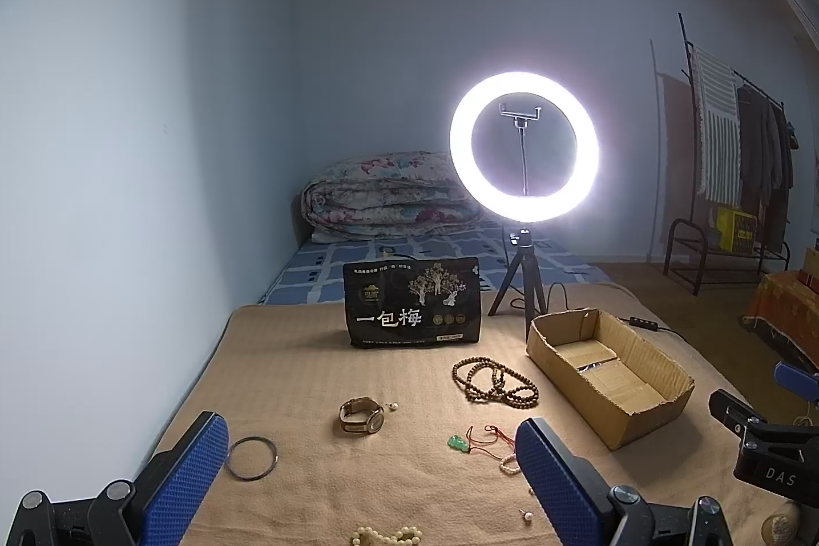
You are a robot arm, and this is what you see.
Between the wristwatch and the black snack bag at (396, 301), which is tinier in actual size?
A. the wristwatch
B. the black snack bag
-> A
the move from the black snack bag at (396, 301) to the wristwatch at (368, 425) in camera left/right, up/down, forward/back?
A. 4.9 centimetres left; 16.6 centimetres up; 17.2 centimetres back
B. 4.9 centimetres left; 16.6 centimetres down; 17.2 centimetres back
C. 4.9 centimetres right; 16.6 centimetres up; 17.2 centimetres back
D. 4.9 centimetres right; 16.6 centimetres down; 17.2 centimetres back
-> B
